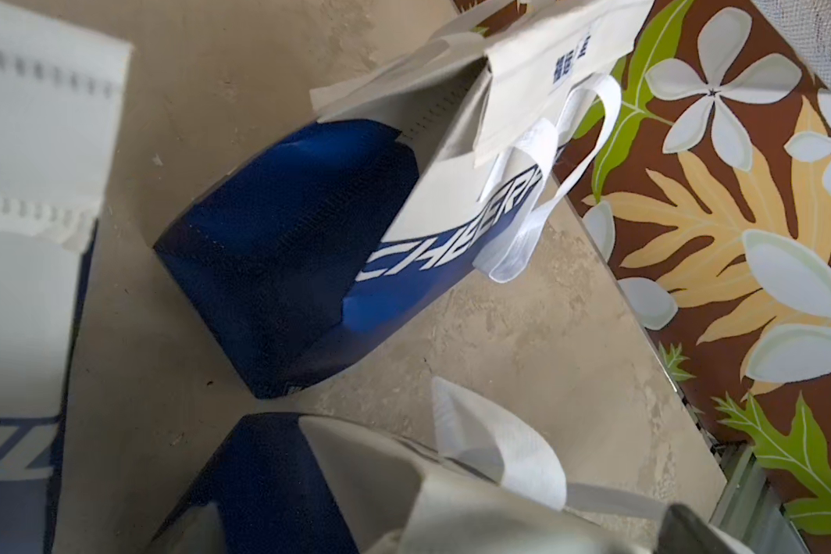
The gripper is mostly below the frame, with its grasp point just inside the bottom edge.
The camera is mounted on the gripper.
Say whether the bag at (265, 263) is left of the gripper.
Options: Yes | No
Yes
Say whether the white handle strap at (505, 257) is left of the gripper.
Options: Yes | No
No
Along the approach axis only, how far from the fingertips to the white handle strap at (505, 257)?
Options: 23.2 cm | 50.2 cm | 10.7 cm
23.2 cm
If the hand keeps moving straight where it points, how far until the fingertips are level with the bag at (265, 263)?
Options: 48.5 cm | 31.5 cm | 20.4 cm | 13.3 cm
20.4 cm
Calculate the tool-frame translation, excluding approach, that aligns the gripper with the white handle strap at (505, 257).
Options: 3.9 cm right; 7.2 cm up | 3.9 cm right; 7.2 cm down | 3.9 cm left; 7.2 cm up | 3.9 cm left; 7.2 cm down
3.9 cm right; 7.2 cm down
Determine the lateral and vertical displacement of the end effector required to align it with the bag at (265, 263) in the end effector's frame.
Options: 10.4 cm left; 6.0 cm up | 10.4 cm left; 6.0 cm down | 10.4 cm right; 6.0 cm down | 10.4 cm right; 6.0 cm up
10.4 cm left; 6.0 cm down
